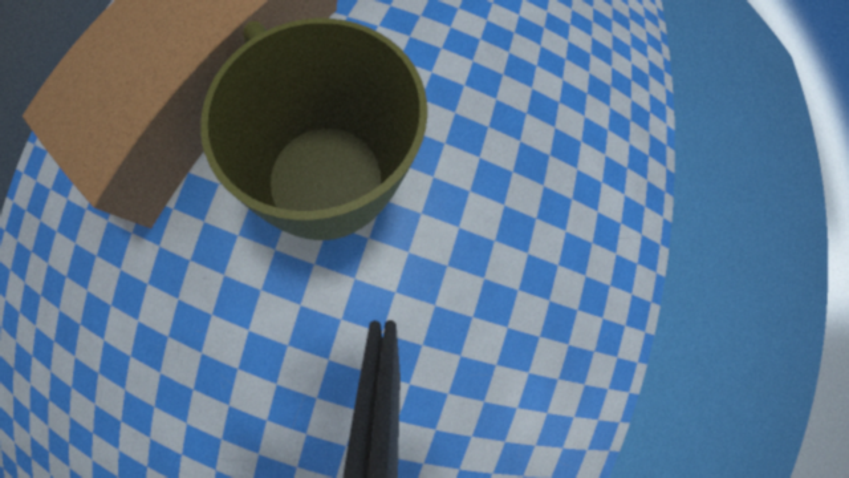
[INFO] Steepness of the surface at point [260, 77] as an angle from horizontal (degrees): 89
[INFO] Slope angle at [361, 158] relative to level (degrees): 0
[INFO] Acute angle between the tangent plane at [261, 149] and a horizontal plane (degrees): 84
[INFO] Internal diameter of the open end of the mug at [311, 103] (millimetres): 86
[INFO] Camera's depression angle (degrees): 76
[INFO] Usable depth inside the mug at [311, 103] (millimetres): 99
